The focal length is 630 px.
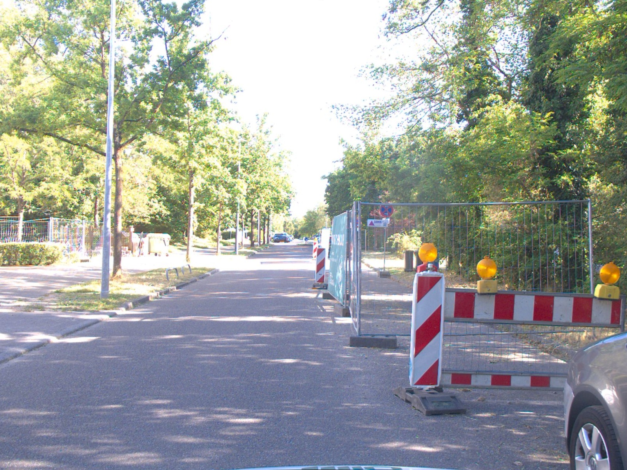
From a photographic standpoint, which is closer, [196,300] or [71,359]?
[71,359]

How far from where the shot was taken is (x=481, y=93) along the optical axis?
63.0ft

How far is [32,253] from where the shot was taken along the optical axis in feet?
85.2

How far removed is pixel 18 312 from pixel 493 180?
10719mm

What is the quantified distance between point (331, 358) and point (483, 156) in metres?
9.19

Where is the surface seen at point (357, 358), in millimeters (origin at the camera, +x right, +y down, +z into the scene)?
(570, 1508, 8097)

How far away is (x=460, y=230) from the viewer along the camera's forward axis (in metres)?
20.8

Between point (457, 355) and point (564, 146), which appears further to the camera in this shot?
point (564, 146)

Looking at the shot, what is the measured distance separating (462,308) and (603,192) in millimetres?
10282

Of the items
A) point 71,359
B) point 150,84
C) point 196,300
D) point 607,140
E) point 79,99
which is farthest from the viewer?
point 150,84

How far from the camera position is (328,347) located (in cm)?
885

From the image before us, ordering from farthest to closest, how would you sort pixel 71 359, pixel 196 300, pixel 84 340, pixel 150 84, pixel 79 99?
pixel 150 84
pixel 79 99
pixel 196 300
pixel 84 340
pixel 71 359

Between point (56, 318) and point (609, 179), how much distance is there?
10251 mm

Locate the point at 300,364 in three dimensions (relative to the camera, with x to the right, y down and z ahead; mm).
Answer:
(-157, 1510, 7733)

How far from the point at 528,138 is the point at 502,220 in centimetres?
224

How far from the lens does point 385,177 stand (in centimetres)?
2557

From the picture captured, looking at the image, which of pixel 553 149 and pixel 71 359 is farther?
pixel 553 149

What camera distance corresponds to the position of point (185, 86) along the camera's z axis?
19407 mm

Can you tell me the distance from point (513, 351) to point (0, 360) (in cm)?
682

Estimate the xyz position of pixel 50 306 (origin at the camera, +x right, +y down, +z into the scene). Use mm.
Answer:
(-5534, 1442, 13364)

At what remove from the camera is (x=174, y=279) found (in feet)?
69.8

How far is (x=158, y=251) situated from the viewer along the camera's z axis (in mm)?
41672

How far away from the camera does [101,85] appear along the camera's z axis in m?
16.9
